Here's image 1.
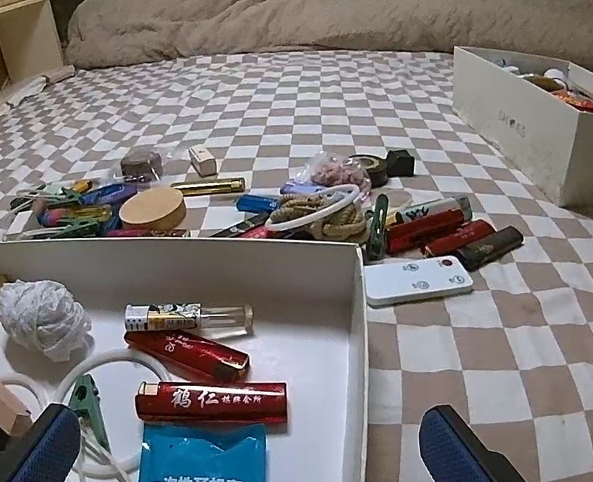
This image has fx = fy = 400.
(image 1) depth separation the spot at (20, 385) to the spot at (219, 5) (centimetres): 82.1
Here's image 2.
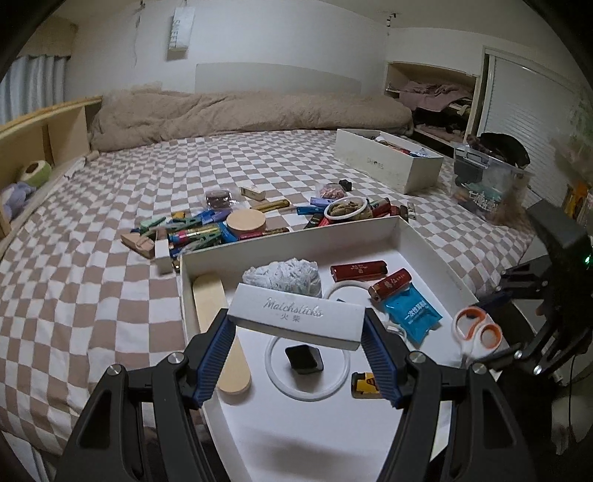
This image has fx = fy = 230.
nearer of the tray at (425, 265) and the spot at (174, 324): spot at (174, 324)
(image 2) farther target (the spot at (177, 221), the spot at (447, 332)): spot at (177, 221)
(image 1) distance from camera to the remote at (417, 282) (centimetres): 28.3
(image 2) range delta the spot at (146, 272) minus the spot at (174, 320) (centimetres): 5.5
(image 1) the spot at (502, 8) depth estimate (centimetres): 87.5
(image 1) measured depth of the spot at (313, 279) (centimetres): 24.5
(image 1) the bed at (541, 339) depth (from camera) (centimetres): 23.6
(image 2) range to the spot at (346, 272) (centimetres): 28.0
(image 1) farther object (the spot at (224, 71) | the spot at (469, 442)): spot at (224, 71)
